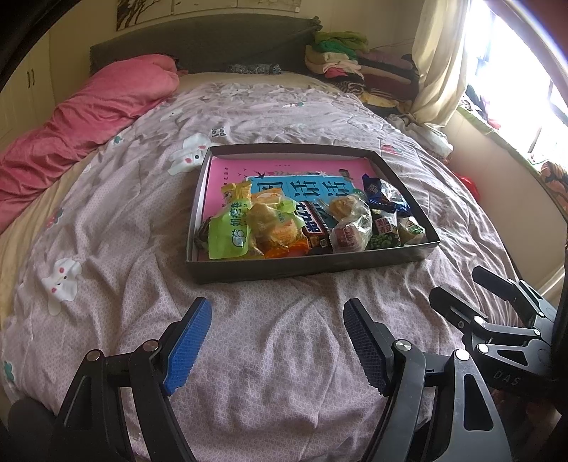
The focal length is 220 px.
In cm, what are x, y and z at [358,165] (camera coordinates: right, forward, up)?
(14.3, 36.4, 14.1)

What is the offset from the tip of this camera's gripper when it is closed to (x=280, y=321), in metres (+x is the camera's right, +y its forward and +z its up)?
(0.001, 0.058, -0.035)

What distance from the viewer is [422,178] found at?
39.4 cm

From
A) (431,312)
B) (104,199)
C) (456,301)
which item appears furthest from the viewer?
(104,199)

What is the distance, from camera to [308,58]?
138.1 cm

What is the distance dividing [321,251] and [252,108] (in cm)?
54.7

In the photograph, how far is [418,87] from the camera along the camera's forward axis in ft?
3.905

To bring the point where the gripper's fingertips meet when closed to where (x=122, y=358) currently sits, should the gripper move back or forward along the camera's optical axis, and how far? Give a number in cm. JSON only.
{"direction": "back", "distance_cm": 6.8}

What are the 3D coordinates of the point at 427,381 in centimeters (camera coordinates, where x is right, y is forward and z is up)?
(5.4, 5.5, -5.1)

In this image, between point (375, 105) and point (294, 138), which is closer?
point (294, 138)

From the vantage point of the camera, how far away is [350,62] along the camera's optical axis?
120.1cm

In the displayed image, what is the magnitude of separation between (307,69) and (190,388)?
2.144m

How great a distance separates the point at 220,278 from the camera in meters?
0.206

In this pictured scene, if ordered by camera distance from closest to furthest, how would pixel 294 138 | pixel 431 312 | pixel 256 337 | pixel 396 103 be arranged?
1. pixel 256 337
2. pixel 431 312
3. pixel 294 138
4. pixel 396 103

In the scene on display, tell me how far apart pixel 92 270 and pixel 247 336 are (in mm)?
199

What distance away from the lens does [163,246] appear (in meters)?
0.224

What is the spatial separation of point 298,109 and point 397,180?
0.461 meters

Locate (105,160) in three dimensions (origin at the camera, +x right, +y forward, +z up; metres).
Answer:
(-0.382, 0.344, 0.181)

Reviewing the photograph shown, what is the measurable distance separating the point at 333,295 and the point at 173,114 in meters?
0.652

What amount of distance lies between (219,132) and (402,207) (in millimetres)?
373

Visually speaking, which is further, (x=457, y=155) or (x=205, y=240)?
(x=457, y=155)

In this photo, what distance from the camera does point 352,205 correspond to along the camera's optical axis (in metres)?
0.247

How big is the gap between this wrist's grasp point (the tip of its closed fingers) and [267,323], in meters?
0.068

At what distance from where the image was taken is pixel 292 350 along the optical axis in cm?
17.3

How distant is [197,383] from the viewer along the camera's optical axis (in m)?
0.144

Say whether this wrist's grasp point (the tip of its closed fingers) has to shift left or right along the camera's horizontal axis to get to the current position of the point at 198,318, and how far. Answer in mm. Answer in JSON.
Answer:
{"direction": "left", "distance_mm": 38}
